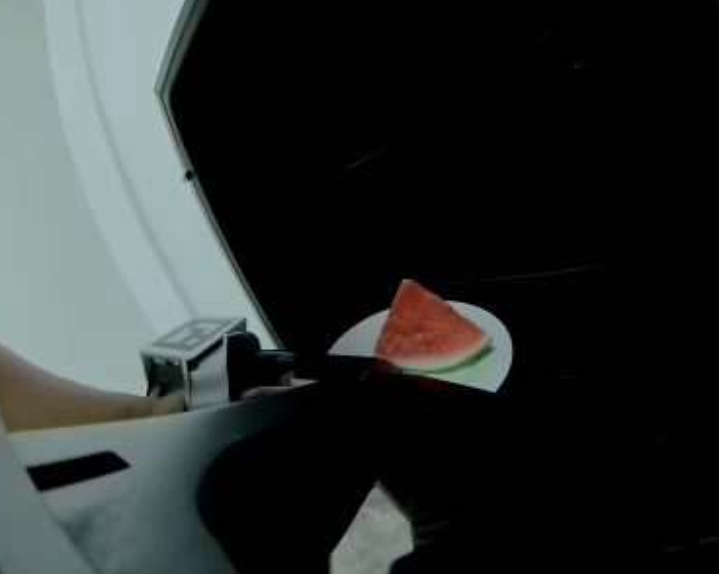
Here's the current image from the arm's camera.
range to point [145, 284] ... 60.3 cm.
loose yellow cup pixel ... Not in view.
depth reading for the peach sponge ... Not found.
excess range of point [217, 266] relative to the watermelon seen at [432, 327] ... 43.2 cm.
